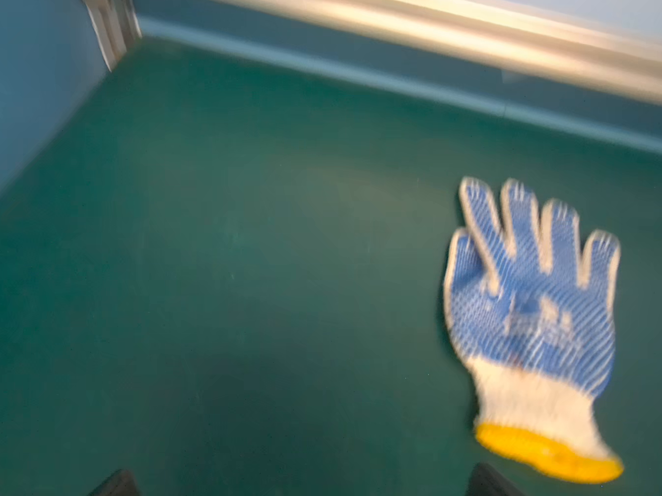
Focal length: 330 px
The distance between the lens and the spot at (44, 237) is 0.204 meters.
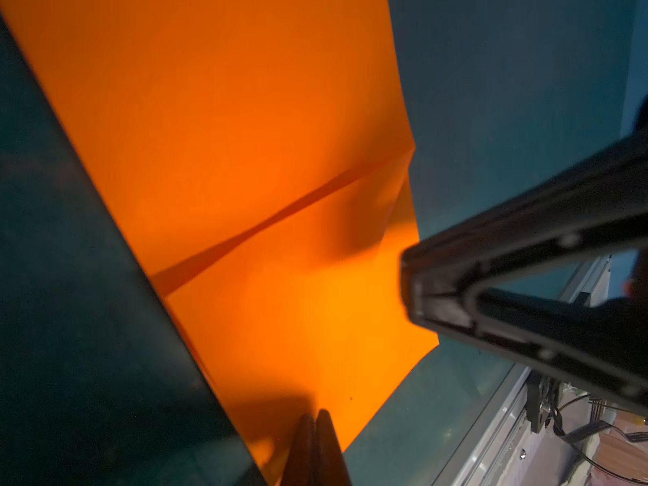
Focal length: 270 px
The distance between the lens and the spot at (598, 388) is 0.061 meters.
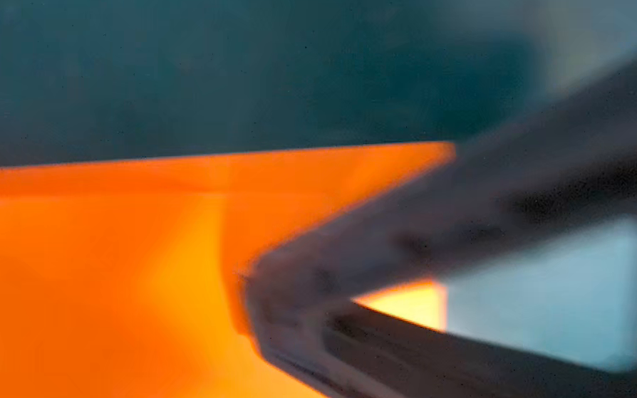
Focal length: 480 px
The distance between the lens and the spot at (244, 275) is 0.085 meters.
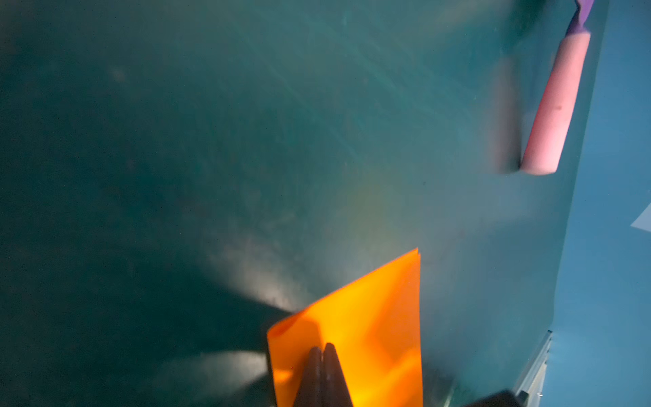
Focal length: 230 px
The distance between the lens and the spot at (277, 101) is 0.073 meters.
